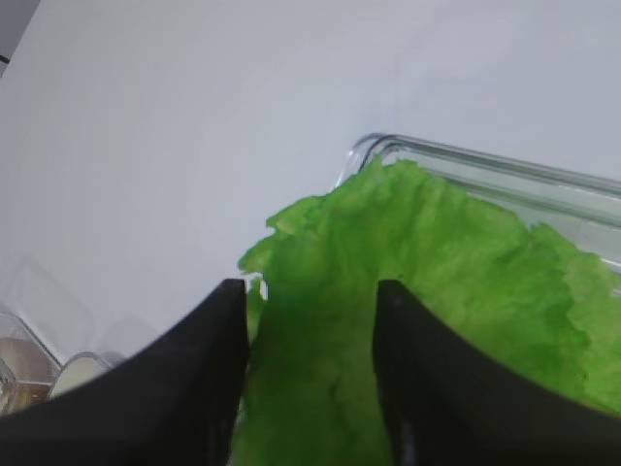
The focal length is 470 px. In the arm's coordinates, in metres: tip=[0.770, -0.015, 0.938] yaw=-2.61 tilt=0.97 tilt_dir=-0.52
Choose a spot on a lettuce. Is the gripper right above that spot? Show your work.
Lettuce: at (427, 292)
Going straight down, the gripper lands at: (317, 350)
Error right in the image ~ 0.015 m
Error up in the image ~ 0.021 m
Image right, in the arm's axes = (cos(yaw), sin(yaw)) = (cos(-2.61), sin(-2.61)) = (-0.862, -0.507)
Image up, in the arm's axes = (-sin(yaw), cos(yaw)) = (0.507, -0.862)
Move = error right * image right + error up * image up = 0.015 * (-0.862, -0.507) + 0.021 * (0.507, -0.862) = (-0.002, -0.026) m
New position = tip + move = (0.770, -0.015) + (-0.002, -0.026) = (0.768, -0.041) m
Distance to move = sqrt((-0.002)**2 + (-0.026)**2) = 0.026 m
Lined up (within 0.02 m)? 0.026 >= 0.02, so no
